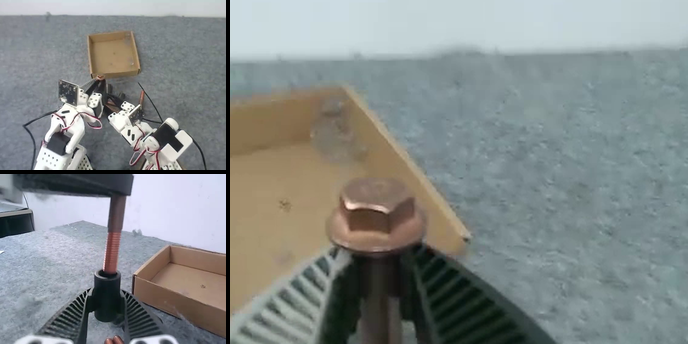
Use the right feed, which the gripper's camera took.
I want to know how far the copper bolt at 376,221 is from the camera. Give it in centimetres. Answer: approximately 12.1 cm
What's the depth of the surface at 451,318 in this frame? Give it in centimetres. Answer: approximately 10.3 cm
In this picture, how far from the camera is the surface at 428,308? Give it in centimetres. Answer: approximately 10.7 cm
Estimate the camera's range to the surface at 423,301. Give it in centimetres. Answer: approximately 11.0 cm
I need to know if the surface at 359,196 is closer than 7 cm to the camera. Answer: no
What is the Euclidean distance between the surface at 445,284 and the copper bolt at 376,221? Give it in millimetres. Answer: approximately 20 mm
